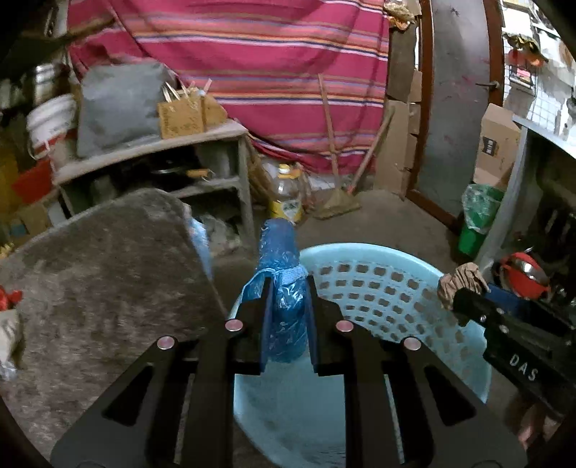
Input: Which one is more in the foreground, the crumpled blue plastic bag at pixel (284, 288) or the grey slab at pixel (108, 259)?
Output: the crumpled blue plastic bag
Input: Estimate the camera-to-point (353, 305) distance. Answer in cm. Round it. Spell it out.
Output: twenty-nine centimetres
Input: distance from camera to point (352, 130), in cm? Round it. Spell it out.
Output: one hundred twenty-seven centimetres
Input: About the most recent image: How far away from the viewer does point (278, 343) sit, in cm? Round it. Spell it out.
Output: eleven centimetres
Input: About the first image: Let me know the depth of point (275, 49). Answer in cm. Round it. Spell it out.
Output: eighty-five centimetres
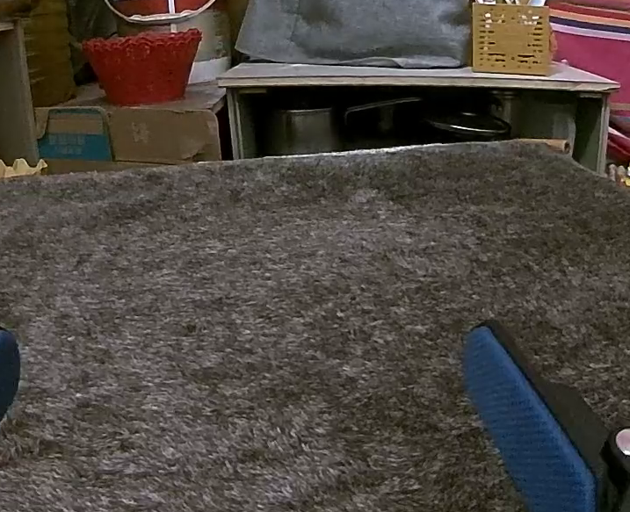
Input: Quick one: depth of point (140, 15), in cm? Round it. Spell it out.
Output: one hundred three centimetres
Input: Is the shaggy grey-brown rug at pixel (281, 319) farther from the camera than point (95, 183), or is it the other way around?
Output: point (95, 183)
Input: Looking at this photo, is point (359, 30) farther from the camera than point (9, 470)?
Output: yes
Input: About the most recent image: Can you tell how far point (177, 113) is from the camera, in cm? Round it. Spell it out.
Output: eighty-six centimetres
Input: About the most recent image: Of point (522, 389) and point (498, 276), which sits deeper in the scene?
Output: point (498, 276)
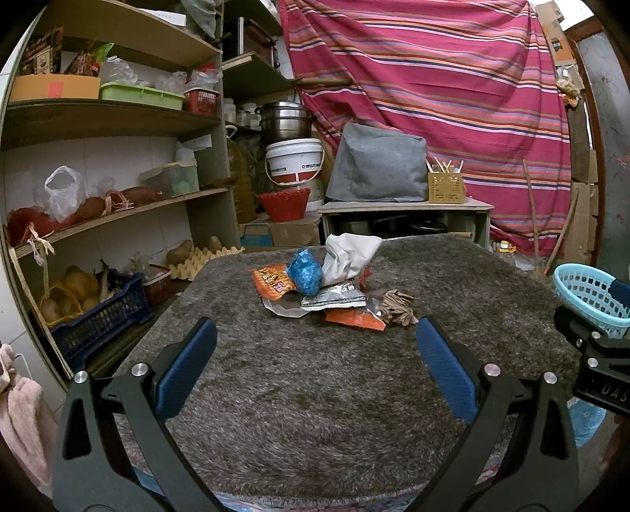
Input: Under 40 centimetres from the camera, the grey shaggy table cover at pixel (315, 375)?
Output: yes
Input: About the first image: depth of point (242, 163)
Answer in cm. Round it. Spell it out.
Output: seventy-four centimetres
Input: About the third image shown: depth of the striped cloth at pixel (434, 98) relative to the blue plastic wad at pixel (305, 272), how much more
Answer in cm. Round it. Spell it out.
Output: seventy-four centimetres
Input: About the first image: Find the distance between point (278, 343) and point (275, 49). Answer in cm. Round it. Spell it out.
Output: one hundred twenty-two centimetres
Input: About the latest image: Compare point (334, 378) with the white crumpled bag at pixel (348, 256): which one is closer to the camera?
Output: point (334, 378)
